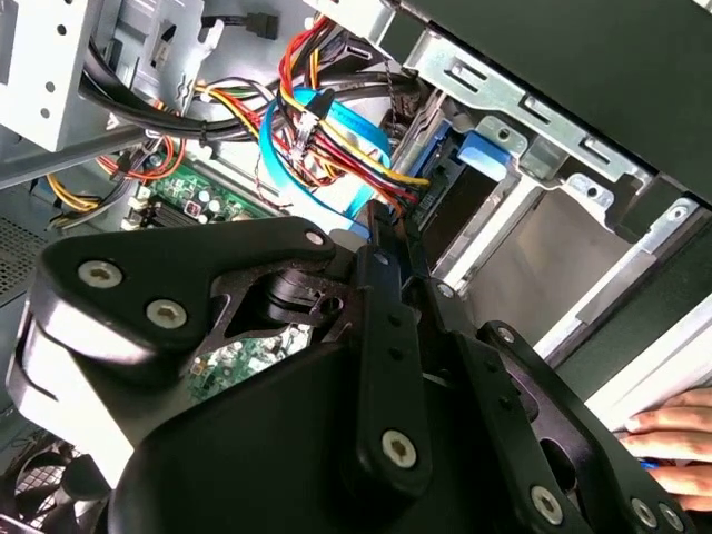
1. Along the viewing direction, how far away is pixel (450, 233)?
Its depth is about 0.163 m.
2. What is the distance between the camera and pixel (402, 79)?
Around 0.225 m.
3. I'd like to know the distance between pixel (82, 388) and pixel (185, 95).
Somewhere around 0.220 m.
4. Depth estimate for pixel (374, 211), please.
About 0.150 m from the camera.
